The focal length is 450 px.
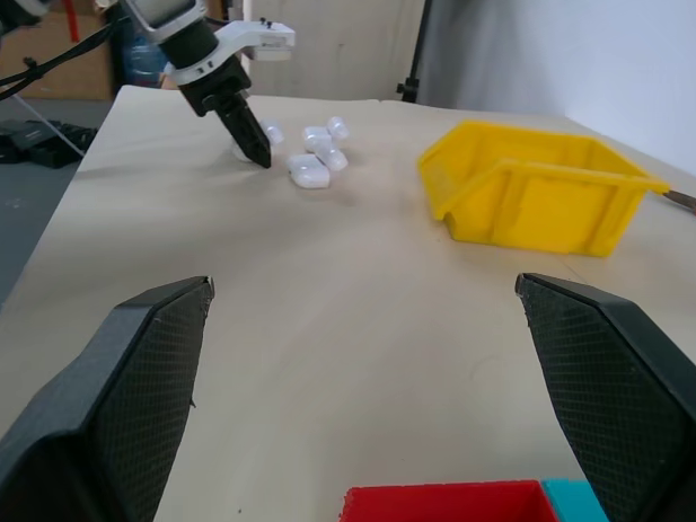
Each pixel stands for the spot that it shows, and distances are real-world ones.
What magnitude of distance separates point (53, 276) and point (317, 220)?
201 mm

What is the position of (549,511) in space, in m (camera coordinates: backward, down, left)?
(-0.146, 0.083, -0.066)

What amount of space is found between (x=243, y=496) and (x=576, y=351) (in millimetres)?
155

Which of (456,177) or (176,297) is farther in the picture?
(456,177)

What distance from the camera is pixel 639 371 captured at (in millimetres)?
64

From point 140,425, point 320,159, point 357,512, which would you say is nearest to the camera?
point 140,425

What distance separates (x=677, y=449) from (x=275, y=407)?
0.19m

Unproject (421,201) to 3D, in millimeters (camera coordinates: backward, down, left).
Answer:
(-456, -61, -74)

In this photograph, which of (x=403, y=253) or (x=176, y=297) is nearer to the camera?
(x=176, y=297)

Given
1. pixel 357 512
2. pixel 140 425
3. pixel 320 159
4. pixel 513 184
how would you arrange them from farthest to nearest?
pixel 320 159
pixel 513 184
pixel 357 512
pixel 140 425

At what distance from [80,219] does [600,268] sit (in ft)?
1.42

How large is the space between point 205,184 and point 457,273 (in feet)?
0.81

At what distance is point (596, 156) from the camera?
1.519 feet

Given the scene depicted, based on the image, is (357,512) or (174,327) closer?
(174,327)

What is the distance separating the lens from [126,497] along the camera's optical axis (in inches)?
2.38

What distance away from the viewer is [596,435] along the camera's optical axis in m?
0.07

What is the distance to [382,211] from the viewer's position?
426 mm

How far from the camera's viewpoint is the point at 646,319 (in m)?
0.07

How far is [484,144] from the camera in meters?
0.46

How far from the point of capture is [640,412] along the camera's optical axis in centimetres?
6.4

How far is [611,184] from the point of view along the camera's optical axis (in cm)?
36.1

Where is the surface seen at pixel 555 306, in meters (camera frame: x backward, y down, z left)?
(-0.087, 0.009, -0.041)

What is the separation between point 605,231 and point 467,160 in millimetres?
149
